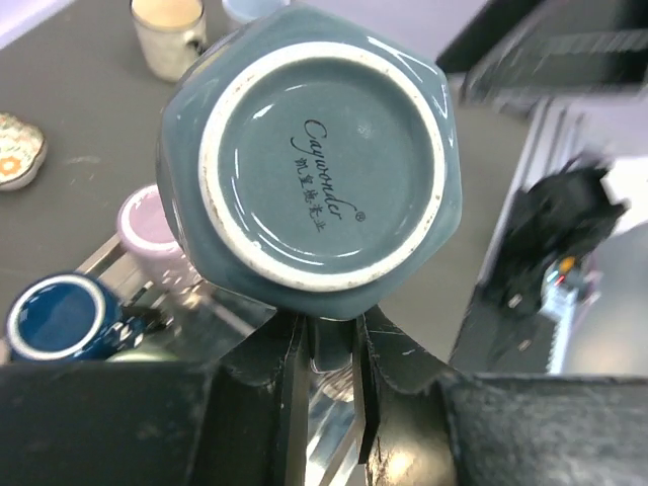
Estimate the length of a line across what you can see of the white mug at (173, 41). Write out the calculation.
True size ≈ 8.3 cm
Edges: (140, 41), (206, 41)
Size in pixels = 206 − 140 = 66 px
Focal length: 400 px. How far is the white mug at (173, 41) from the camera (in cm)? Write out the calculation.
Depth = focal length × true size ÷ size in pixels = 400 × 8.3 ÷ 66 = 50.3 cm
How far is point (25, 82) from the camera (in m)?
0.51
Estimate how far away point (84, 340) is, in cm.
31.9
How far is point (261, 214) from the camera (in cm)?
7.8
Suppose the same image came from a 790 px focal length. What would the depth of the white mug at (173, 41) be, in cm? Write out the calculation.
Depth = focal length × true size ÷ size in pixels = 790 × 8.3 ÷ 66 = 99.3 cm
